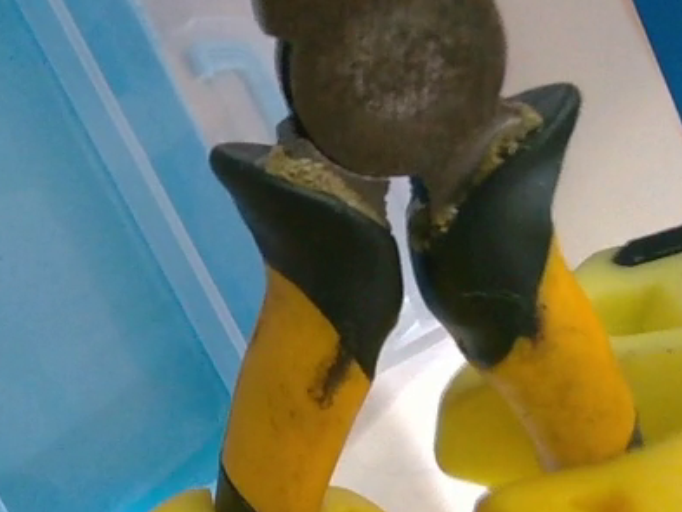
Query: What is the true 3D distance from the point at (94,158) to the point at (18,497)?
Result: roughly 16.2 cm
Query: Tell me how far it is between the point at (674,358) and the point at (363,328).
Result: roughly 4.8 cm
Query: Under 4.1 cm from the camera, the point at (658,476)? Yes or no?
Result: no
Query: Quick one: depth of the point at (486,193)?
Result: roughly 6.7 cm
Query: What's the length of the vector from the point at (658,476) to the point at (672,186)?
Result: roughly 62.0 cm
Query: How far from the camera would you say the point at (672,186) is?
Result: roughly 63.7 cm
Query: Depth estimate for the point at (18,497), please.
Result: roughly 25.9 cm
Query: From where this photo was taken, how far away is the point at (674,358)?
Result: roughly 9.4 cm
